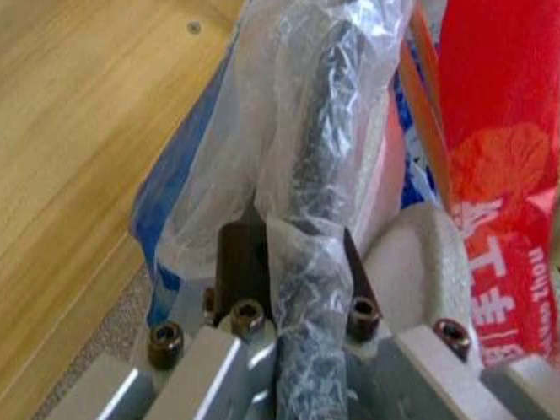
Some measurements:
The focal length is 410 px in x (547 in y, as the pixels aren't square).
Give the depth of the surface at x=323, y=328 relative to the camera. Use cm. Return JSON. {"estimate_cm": 10.4}
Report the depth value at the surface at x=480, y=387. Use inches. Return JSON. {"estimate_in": 3.2}
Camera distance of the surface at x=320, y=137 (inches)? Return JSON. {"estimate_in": 4.4}
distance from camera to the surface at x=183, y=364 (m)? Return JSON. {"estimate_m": 0.084}
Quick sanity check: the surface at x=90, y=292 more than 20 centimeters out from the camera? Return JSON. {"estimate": true}
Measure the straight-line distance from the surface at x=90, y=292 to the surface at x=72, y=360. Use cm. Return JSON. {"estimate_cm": 4.1}
